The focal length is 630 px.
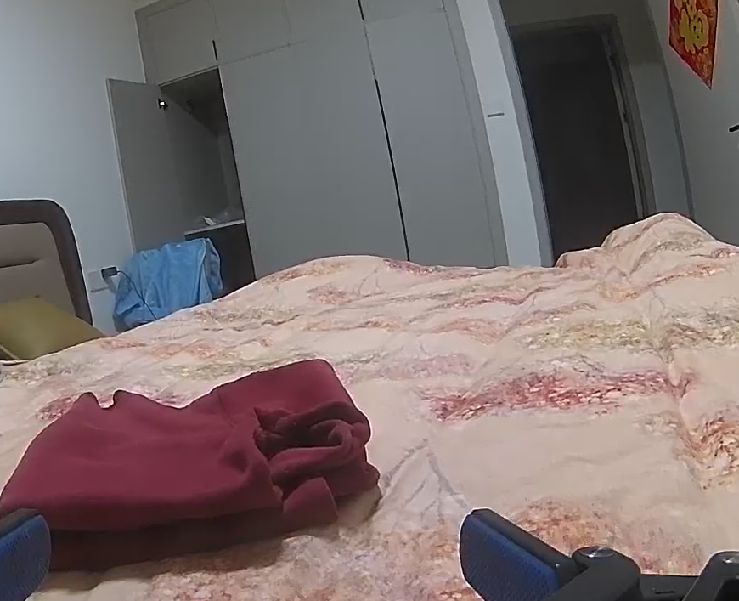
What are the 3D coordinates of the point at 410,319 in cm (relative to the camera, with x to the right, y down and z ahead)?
(7.5, 3.3, 116.2)

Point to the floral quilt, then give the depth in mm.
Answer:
(630,405), 456 mm

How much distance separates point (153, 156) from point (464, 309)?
270.5 cm

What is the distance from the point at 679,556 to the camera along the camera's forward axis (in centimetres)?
25.2

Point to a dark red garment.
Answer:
(197,465)

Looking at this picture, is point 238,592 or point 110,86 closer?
point 238,592

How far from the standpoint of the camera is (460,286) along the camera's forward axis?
152.4 centimetres

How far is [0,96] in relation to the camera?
2.303 meters

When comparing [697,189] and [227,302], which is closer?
[227,302]

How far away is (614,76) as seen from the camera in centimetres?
417.3

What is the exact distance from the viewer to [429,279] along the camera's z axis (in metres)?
1.746

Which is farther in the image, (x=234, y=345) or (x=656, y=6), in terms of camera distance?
(x=656, y=6)

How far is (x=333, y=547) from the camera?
32.7 centimetres

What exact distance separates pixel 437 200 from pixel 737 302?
2459mm

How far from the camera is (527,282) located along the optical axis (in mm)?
1400

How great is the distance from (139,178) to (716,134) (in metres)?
2.855

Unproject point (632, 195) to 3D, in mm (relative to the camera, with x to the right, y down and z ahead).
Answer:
(1909, -773, 4273)

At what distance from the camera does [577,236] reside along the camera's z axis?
14.123ft

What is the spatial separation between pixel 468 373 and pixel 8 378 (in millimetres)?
815
